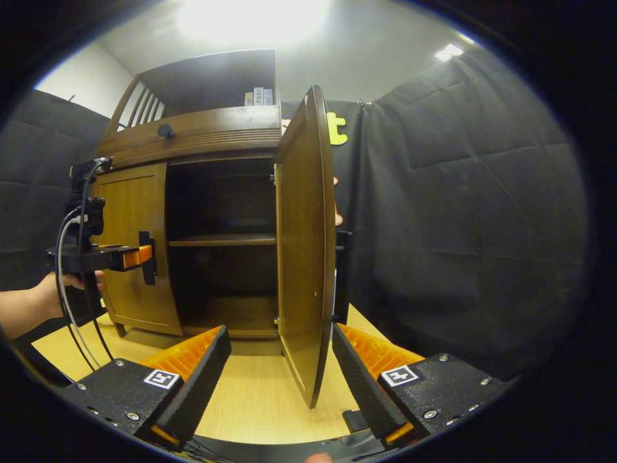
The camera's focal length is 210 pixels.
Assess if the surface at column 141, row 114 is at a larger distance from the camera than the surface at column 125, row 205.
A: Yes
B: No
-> A
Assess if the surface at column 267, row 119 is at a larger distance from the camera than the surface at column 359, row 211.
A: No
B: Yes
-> A
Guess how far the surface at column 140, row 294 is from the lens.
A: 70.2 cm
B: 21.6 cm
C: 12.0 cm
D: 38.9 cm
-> D
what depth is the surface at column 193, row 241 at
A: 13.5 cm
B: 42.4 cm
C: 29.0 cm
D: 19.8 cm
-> B
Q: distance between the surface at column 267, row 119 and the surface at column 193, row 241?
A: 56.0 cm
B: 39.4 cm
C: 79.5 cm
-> B
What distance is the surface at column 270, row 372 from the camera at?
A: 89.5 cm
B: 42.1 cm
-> B
